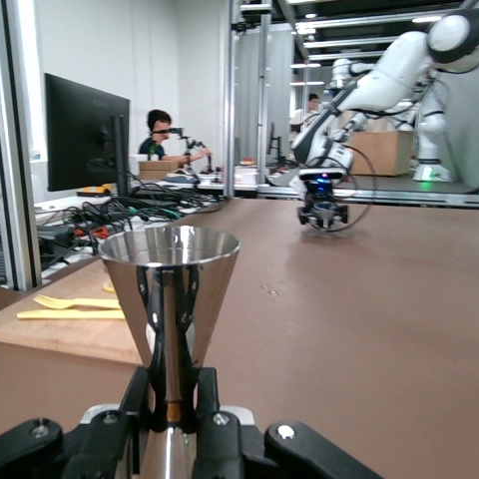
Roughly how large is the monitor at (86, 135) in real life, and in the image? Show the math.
Physical size ≈ 31.6 cm
Endpoints: (85, 186), (87, 86)
Apparent size = √((87 − 85)² + (186 − 86)²) = 100 px
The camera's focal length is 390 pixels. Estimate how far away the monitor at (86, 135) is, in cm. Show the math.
Depth = focal length × physical size / apparent size = 390 × 31.6 / 100 = 123.2 cm
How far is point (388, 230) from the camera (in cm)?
110.0
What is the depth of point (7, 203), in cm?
58.6
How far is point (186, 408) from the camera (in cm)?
13.7
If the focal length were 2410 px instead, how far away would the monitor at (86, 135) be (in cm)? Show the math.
Depth = focal length × physical size / apparent size = 2410 × 31.6 / 100 = 761.6 cm
